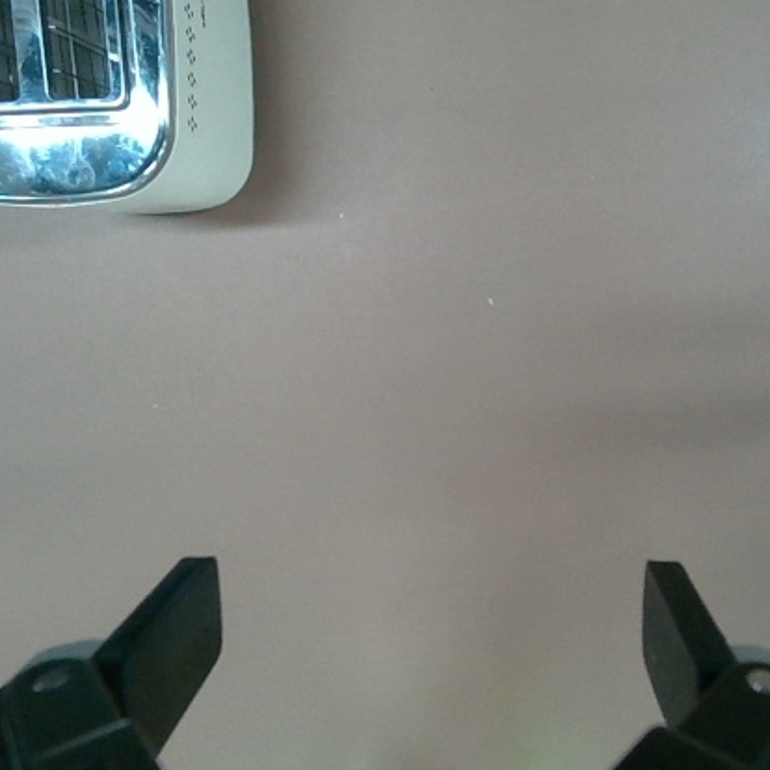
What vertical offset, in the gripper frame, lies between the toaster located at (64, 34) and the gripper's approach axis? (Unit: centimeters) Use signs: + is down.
-21.5
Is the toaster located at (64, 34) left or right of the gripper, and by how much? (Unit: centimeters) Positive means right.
-23.4
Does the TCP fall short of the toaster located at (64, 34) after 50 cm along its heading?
No.
